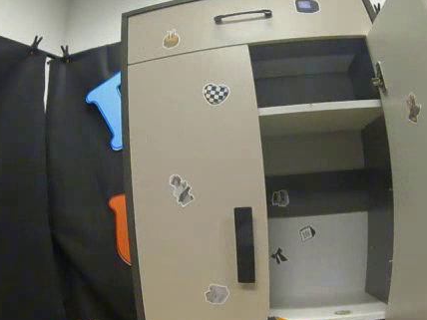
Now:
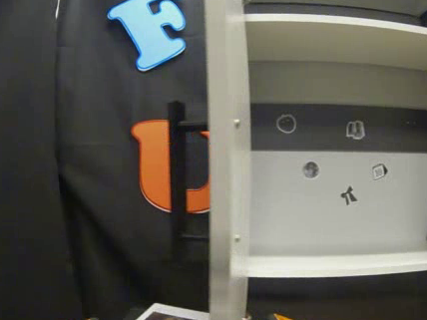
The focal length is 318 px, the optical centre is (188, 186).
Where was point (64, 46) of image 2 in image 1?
[53, 126]
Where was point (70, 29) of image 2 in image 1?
[57, 110]
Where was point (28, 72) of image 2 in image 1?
[23, 153]
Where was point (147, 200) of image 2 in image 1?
[123, 261]
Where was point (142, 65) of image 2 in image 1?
[115, 145]
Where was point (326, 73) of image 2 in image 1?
hidden
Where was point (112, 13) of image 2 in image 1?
[89, 97]
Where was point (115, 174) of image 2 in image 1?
[97, 236]
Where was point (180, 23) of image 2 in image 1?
hidden
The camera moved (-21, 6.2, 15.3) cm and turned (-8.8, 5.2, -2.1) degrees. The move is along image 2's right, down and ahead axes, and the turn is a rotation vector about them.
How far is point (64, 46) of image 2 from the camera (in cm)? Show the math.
In image 1: (53, 126)
Lens distortion: too large to triangulate
Depth by eye ≈ 88.3 cm
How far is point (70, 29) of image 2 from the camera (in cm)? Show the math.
In image 1: (57, 110)
Lens distortion: too large to triangulate
Depth by eye ≈ 87.7 cm
